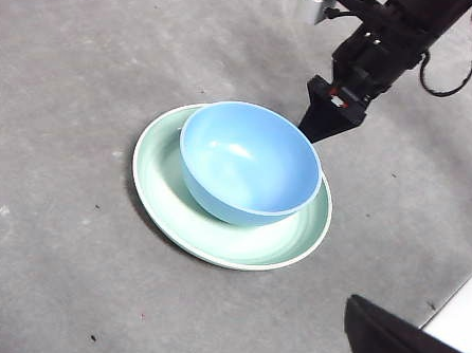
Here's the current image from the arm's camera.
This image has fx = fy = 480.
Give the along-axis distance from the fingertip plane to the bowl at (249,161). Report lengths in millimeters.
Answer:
Approx. 378 mm
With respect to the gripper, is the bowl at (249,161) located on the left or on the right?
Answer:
Right
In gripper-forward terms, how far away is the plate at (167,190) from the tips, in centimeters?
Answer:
Approx. 33.0 cm
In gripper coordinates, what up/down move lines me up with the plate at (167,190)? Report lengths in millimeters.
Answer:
Down by 86 mm
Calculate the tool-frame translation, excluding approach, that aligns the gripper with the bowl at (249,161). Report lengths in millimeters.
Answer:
Right by 82 mm; down by 70 mm
